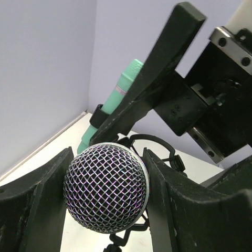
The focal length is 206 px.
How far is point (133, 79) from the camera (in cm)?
39.2
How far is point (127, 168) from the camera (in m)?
0.108
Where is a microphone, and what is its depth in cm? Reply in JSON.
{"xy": [105, 186], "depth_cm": 9.9}
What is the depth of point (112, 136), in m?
0.180
